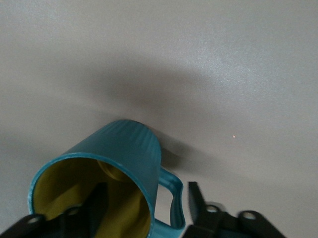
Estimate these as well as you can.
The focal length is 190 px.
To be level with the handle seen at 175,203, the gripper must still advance 1.2 cm.
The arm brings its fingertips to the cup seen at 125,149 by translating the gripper 1.4 cm to the left, 4.2 cm up and 2.4 cm back.
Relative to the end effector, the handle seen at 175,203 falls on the right.
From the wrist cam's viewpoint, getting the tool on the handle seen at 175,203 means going down.
